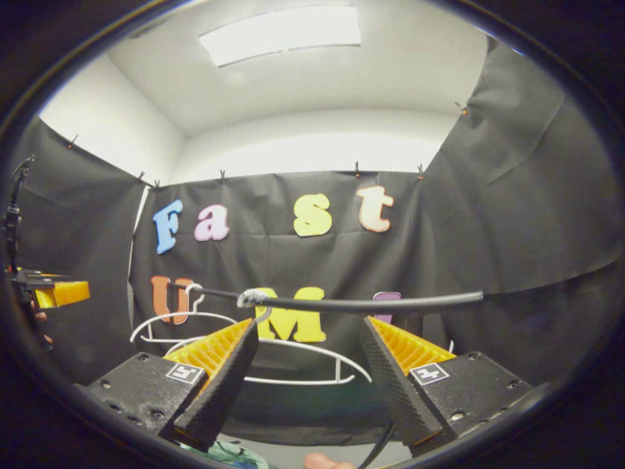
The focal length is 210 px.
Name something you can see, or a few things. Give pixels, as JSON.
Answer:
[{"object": "rail", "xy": [361, 303]}, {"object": "white hangers", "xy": [195, 312]}]

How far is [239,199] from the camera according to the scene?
0.988 m

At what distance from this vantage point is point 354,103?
186.9 centimetres

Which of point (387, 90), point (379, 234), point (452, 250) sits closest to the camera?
point (452, 250)

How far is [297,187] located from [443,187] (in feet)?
2.395

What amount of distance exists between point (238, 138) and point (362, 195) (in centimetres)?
147.6

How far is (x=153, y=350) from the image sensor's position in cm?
63.7

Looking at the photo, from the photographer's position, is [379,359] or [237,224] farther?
[237,224]

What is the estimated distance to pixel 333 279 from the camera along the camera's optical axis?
0.852 metres

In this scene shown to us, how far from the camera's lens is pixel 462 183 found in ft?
2.099

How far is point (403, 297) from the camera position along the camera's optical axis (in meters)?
0.825

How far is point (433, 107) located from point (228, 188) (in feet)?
8.221

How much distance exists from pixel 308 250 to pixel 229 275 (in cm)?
38.0

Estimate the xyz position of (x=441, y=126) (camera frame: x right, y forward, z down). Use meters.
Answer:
(1.466, 1.722, -1.398)

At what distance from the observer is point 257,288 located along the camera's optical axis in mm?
869

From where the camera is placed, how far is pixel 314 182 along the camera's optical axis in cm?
107.6

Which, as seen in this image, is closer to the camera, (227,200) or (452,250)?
(452,250)

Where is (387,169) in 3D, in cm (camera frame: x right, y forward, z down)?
(45.0, 113.5, -44.2)
